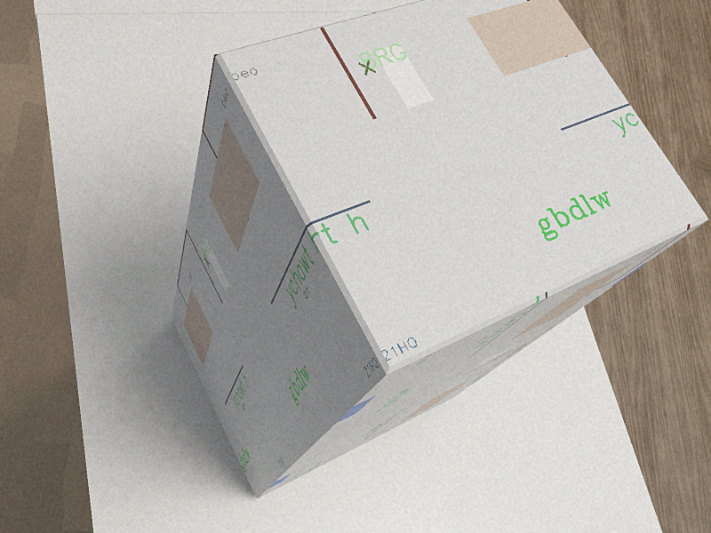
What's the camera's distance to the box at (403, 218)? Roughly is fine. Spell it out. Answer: Fourteen centimetres.
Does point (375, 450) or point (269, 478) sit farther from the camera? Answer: Point (375, 450).
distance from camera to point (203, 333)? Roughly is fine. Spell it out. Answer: Twenty-three centimetres.
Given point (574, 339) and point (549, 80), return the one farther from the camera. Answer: Point (574, 339).
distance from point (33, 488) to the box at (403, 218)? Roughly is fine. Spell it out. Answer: Sixty-one centimetres.
